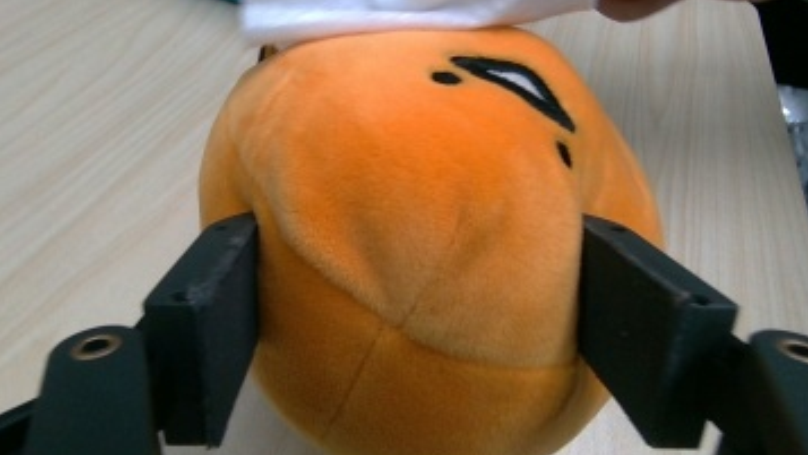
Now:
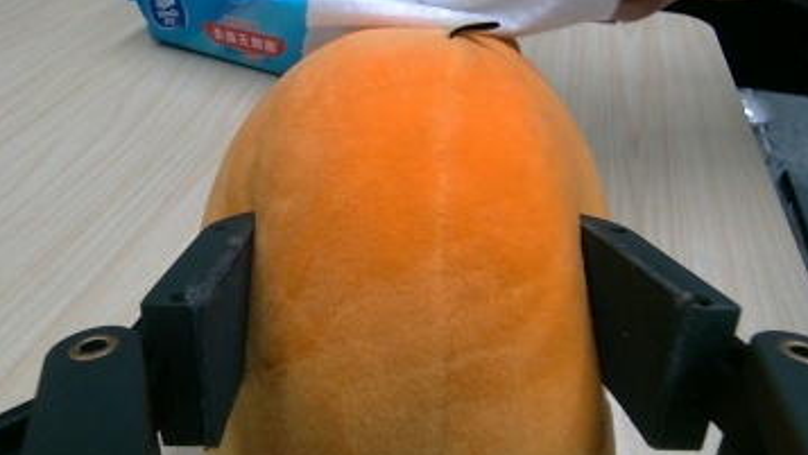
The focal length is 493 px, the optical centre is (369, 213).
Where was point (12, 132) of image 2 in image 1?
[20, 59]
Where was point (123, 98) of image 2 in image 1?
[134, 34]
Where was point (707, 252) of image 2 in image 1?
[718, 237]
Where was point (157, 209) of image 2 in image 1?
[157, 146]
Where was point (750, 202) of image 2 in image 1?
[771, 190]
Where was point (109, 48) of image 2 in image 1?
out of view
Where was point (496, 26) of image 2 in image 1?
moved
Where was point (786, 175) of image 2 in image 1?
out of view
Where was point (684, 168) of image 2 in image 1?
[705, 150]
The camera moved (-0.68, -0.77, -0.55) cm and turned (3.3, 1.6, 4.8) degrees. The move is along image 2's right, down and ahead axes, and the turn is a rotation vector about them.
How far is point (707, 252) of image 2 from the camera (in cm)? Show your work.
Match in image 1: (718, 237)
Lens distortion: small
Without the rotation = (718, 237) rotated by (-3.3, -1.6, -4.8) degrees = (701, 236)
Parallax in y = 236 − 252 = -16 px
Pixels from centre = 236 − 213 = 23 px
Depth = (focal length × move down − pixels from centre × move ahead) ÷ parallax = (493 × (-0.77) − 23 × (-0.55)) ÷ (-16) = (-379.61 − (-12.65)) ÷ (-16) = -366.96 ÷ (-16) = 22.9 cm
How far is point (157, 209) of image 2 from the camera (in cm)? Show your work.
Match in image 1: (157, 146)
Lens distortion: small
Without the rotation = (157, 146) rotated by (-3.3, -1.6, -4.8) degrees = (138, 193)
Parallax in x = 138 − 157 = -19 px
Pixels from centre = 138 − 369 = -231 px
Depth = (focal length × move right − pixels from centre × move ahead) ÷ parallax = (493 × (-0.68) − (-231) × (-0.55)) ÷ (-19) = (-335.24 − 127.05) ÷ (-19) = -462.29 ÷ (-19) = 24.3 cm
